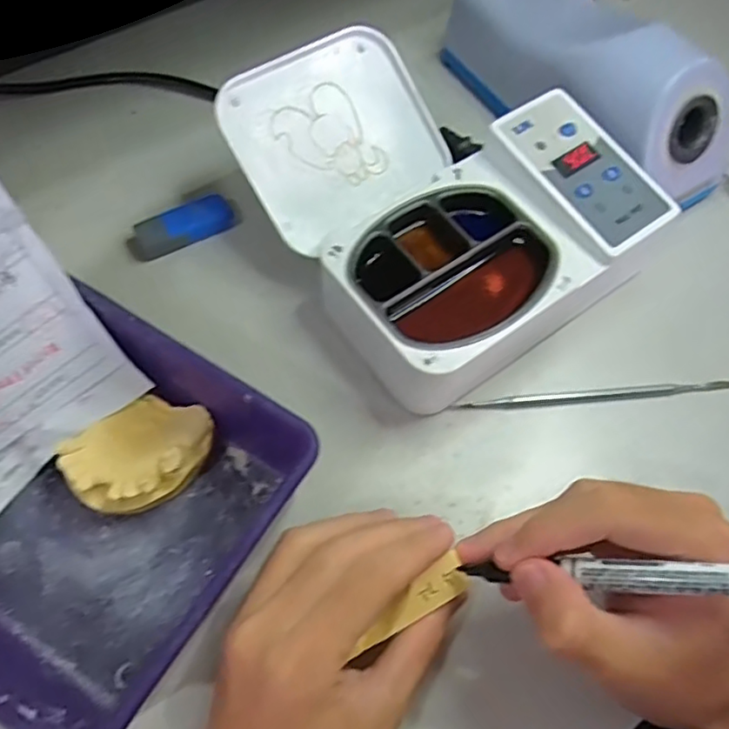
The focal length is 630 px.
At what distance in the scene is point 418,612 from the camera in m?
0.264

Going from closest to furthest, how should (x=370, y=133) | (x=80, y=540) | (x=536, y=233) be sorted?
1. (x=80, y=540)
2. (x=536, y=233)
3. (x=370, y=133)

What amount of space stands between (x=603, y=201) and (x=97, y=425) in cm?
30.2

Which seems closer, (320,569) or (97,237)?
(320,569)

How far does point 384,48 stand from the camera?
1.292ft

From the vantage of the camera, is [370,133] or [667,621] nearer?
[667,621]

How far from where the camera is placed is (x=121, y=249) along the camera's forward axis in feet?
1.329

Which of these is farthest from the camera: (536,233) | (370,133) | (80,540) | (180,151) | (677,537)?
(180,151)

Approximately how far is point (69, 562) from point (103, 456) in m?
0.055

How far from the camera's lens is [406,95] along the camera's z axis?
1.315 ft

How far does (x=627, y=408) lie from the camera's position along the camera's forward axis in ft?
1.188

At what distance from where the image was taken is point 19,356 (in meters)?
0.314

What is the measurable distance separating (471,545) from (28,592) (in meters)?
0.214

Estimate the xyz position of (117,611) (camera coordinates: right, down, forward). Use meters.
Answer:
(-0.119, 0.119, 0.301)

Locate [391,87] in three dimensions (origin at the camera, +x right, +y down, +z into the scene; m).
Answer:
(0.017, -0.176, 0.398)

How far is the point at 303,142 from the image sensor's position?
376 mm

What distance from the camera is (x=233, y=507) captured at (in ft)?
1.067

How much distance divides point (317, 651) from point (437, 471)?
14.3 centimetres

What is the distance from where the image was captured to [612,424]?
360mm

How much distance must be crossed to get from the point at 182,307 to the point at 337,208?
115mm

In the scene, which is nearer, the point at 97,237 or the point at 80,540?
the point at 80,540

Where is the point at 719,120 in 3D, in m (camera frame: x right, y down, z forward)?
(0.222, -0.153, 0.391)
